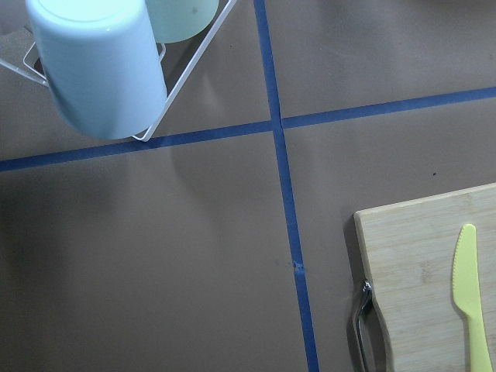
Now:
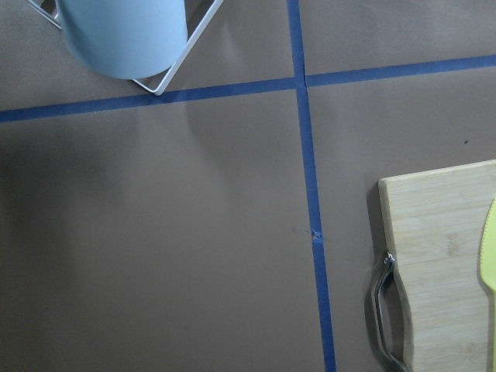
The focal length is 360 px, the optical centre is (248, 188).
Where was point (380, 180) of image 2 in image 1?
[355, 213]
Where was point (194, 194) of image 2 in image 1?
[181, 232]
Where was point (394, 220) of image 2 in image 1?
[369, 251]
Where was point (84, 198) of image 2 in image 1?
[79, 239]
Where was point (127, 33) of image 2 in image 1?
[110, 103]
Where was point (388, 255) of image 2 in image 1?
[366, 284]
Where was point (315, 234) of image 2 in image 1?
[297, 266]
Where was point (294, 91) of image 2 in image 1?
[271, 133]
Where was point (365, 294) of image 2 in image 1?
[347, 321]
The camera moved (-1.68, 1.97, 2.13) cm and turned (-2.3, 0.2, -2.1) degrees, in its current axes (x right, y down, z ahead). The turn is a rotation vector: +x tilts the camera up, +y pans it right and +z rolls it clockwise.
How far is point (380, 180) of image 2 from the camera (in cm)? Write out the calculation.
In image 1: (355, 213)
Lens distortion: small
With the camera's turn undone = (355, 213) rotated by (2.3, -0.2, 2.1) degrees = (353, 202)
Disparity in x = 353 − 380 = -27 px
Pixels from centre = 353 − 248 = 105 px
Depth = (focal length × move right − pixels from centre × move ahead) ÷ disparity = (360 × (-1.68) − 105 × 2.13) ÷ (-27) = (-604.8 − 223.65) ÷ (-27) = -828.45 ÷ (-27) = 30.7 cm
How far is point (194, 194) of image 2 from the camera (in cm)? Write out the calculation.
In image 1: (181, 232)
Lens distortion: small
With the camera's turn undone = (181, 232) rotated by (2.3, -0.2, 2.1) degrees = (179, 215)
Disparity in y = 215 − 194 = 21 px
Pixels from centre = 215 − 188 = 27 px
Depth = (focal length × move down − pixels from centre × move ahead) ÷ disparity = (360 × 1.97 − 27 × 2.13) ÷ 21 = (709.2 − 57.51) ÷ 21 = 651.69 ÷ 21 = 31.0 cm
